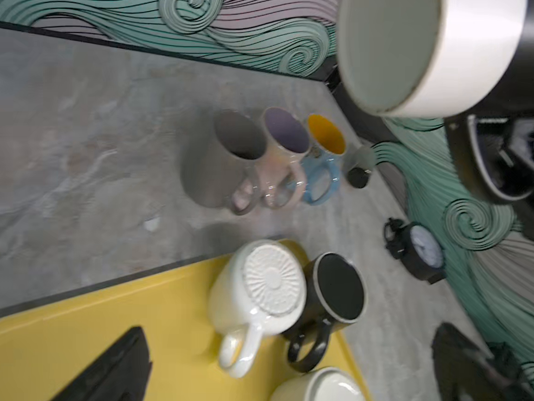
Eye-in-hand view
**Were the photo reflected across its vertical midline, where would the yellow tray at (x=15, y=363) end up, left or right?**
right

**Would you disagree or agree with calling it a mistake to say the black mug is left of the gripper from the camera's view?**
agree

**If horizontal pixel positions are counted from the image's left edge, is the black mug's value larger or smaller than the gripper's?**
larger

